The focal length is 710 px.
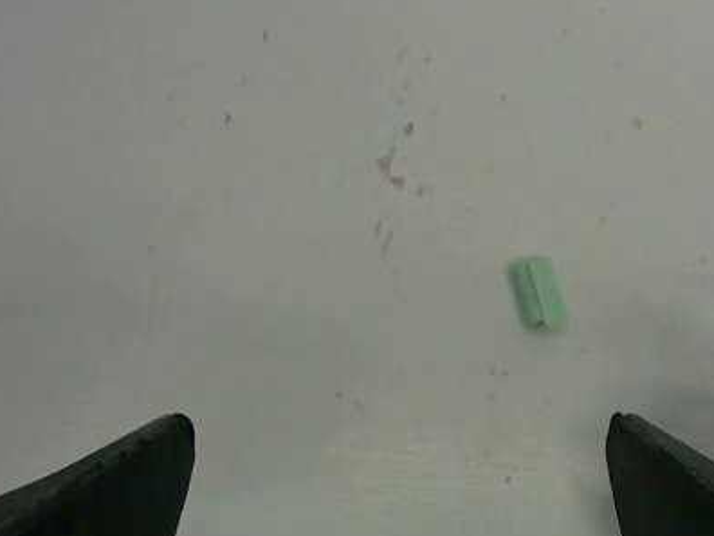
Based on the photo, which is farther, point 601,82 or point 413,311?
point 601,82

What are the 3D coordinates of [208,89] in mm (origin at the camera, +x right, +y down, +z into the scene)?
(-84, -102, 424)

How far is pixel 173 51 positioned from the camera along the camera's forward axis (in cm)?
43.0

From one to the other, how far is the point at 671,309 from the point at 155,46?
34.7 centimetres

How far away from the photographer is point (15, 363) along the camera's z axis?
354mm

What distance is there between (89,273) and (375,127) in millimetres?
181

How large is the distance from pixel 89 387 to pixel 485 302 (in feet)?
0.70

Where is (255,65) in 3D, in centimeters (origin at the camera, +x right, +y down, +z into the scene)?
(-5.9, -11.9, 43.5)

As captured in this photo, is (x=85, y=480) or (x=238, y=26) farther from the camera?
(x=238, y=26)

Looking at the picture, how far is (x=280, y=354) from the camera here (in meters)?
0.37

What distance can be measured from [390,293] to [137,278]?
0.13 m

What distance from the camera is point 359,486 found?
0.35 metres

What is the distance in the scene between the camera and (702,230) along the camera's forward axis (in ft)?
1.46

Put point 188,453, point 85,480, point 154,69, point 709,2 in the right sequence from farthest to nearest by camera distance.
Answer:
point 709,2 → point 154,69 → point 188,453 → point 85,480

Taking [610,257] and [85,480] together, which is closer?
[85,480]

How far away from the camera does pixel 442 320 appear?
1.294 feet

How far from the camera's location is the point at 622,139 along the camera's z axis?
461mm

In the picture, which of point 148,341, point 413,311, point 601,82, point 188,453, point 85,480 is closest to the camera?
point 85,480

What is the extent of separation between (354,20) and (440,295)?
0.19 metres

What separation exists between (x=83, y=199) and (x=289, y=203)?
0.11m

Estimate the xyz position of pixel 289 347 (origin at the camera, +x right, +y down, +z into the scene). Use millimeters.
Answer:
(-35, 42, 376)

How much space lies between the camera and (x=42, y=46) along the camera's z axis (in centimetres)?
41.8

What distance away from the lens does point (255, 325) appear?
37.8cm
